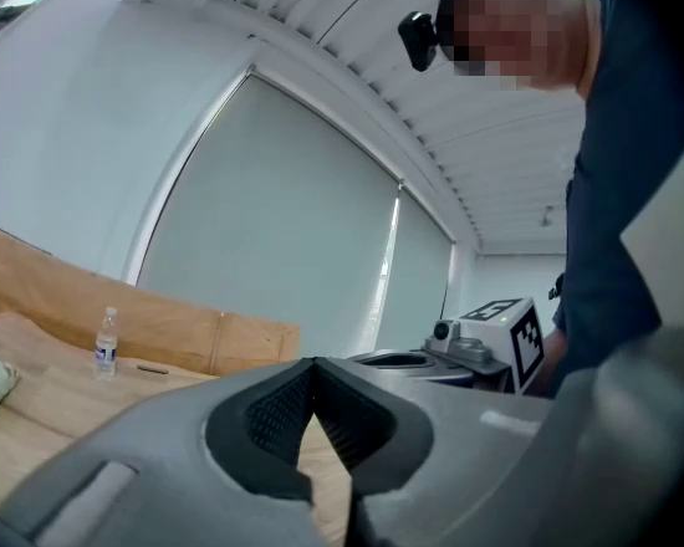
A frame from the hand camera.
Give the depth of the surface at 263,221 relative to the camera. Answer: roughly 1.003 m
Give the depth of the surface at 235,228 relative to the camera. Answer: roughly 0.897 m
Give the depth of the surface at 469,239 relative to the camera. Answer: roughly 3.124 m
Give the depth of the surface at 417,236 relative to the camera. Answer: roughly 2.201 m
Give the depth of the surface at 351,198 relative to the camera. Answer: roughly 1.480 m
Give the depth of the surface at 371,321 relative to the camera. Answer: roughly 1.680 m
